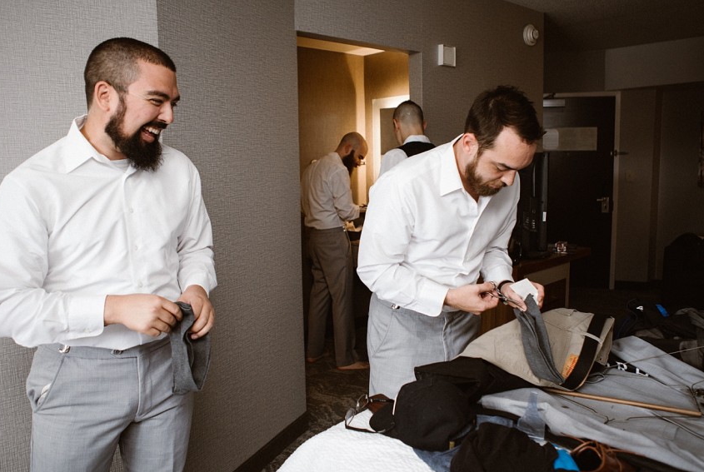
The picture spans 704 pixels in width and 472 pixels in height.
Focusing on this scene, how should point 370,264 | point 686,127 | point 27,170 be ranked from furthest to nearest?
point 686,127, point 370,264, point 27,170

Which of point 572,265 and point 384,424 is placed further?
point 572,265

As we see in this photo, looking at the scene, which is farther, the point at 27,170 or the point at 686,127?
the point at 686,127

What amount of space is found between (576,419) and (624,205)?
19.4 feet

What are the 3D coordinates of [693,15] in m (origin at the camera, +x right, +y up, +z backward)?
(3.15, 2.03, -4.88)

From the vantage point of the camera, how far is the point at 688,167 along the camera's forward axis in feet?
20.6

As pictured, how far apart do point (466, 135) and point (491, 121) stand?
0.37 ft

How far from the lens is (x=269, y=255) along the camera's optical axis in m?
2.73

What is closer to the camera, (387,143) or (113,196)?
(113,196)

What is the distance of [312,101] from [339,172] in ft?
3.61

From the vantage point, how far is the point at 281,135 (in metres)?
2.80

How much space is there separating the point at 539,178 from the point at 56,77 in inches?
113

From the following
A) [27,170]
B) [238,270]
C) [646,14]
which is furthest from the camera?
[646,14]

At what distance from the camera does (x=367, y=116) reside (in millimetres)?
5488

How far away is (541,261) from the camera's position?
3581 millimetres

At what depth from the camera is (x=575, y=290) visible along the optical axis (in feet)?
20.5

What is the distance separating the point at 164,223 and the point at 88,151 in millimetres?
265

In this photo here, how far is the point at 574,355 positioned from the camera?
1.52 metres

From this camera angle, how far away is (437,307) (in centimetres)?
175

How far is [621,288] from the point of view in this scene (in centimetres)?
636

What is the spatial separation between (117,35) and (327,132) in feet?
10.5

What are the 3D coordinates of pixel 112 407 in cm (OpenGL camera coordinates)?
(-61, -44, -140)

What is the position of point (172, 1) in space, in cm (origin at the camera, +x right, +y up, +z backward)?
(-68, 90, -207)
